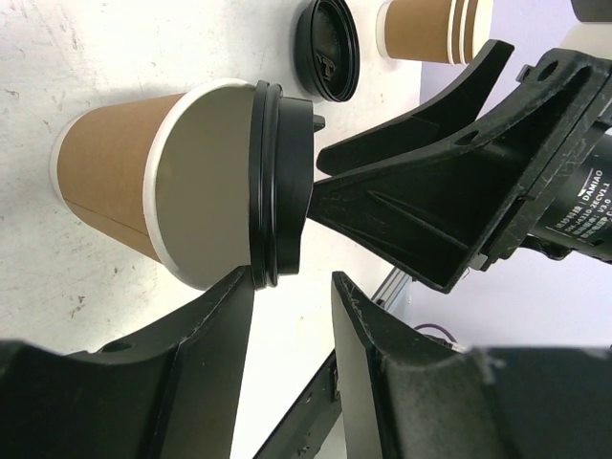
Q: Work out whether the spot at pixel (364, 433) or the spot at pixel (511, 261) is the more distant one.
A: spot at pixel (511, 261)
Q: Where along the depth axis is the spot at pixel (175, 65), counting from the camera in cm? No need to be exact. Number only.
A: 23
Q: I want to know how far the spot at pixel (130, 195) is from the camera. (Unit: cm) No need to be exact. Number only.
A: 13
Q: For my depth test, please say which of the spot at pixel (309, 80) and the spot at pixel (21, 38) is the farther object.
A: spot at pixel (309, 80)
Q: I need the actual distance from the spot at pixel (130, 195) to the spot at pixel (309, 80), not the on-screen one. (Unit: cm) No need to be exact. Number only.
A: 24
